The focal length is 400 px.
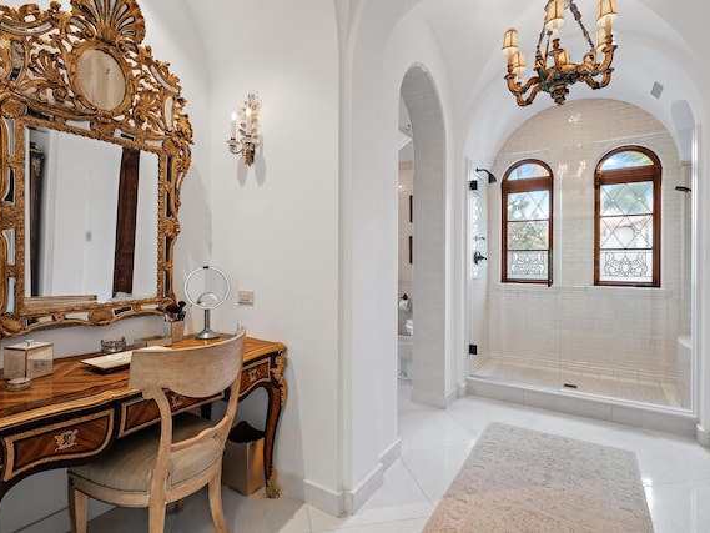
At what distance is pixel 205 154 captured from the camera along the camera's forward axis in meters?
2.46

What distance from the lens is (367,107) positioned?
212 centimetres

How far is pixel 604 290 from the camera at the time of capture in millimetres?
4279

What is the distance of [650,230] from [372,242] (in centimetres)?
352

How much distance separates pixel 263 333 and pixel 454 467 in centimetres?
146

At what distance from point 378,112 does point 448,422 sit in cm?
238

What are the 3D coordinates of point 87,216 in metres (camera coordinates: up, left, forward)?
(0.24, 1.30, 1.89)

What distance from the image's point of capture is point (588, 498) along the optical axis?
218 centimetres

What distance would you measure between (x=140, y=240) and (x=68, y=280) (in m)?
0.41

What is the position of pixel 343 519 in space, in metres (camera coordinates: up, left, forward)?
(-1.26, 0.06, 1.97)

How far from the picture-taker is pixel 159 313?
7.28 feet

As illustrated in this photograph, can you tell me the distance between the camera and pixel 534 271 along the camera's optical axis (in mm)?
4593

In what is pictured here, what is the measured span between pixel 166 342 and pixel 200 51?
1.76 m

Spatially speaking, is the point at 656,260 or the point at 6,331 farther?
the point at 656,260

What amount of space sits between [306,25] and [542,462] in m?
2.92

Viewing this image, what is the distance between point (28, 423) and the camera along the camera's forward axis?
1178 millimetres

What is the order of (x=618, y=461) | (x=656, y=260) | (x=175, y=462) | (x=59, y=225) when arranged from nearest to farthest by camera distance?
(x=175, y=462) → (x=59, y=225) → (x=618, y=461) → (x=656, y=260)

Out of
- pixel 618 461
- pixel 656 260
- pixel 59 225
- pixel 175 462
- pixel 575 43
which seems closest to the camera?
pixel 175 462

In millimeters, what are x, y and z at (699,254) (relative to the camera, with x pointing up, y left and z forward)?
(88, -2412, 2864)

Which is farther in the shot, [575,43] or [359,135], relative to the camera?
[575,43]

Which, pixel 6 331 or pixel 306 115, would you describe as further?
pixel 306 115

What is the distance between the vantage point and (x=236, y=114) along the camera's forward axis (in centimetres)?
224

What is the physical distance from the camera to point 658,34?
2.92m
